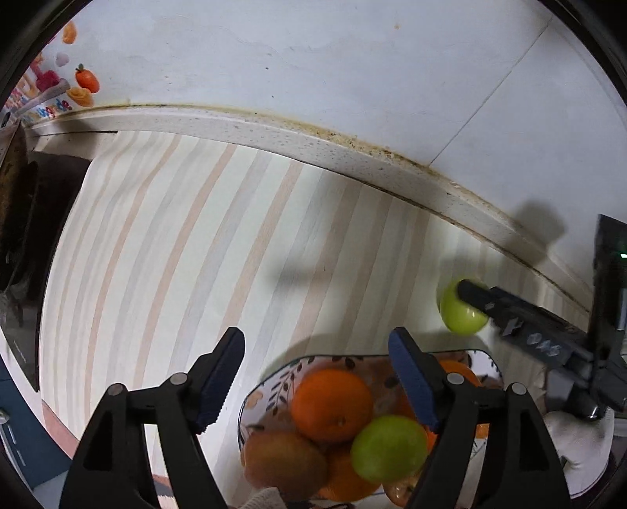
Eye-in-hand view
Q1. How big is the depth gap between pixel (378, 330) and the patterned plate located at (274, 378)? (Unit: inches) Tell me briefly.
A1. 1.7 inches farther.

Q2. What's the range from the camera to pixel (467, 290)? (Unit: inches) Answer in a sentence.
A2. It's 6.6 inches away.

Q3. If I'm looking through this camera, how far away is the green apple located at (387, 446)? (Unit: inches) Tell me briefly.
A3. Depth: 4.2 inches.

Q4. Is there a raised stone ledge in view? (Y/N)
A4. Y

